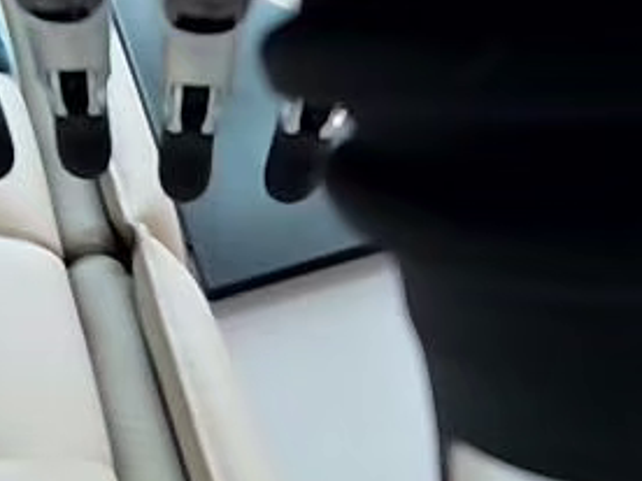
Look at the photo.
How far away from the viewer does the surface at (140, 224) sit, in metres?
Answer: 0.774 metres
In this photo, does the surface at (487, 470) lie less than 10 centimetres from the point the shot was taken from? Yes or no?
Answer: yes
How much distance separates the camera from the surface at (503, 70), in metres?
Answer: 0.051 metres
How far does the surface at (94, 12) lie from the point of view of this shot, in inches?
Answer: 5.3 inches
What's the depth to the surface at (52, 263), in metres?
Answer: 0.666 metres
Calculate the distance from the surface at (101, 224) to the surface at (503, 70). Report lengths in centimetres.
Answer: 76.0 centimetres
